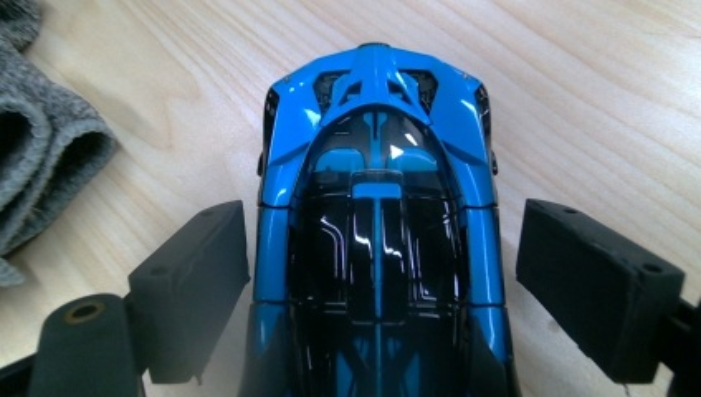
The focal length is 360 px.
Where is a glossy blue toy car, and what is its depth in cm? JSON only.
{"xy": [377, 321], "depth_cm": 6.7}
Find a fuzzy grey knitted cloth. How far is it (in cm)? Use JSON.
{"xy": [57, 143], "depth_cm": 11.2}
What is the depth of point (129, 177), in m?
0.130
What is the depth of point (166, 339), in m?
0.060
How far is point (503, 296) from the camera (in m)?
0.086
